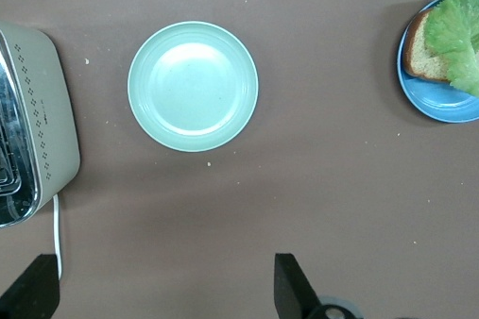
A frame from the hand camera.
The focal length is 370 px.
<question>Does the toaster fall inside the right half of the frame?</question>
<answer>no</answer>
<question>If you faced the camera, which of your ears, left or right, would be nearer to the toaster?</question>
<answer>right</answer>
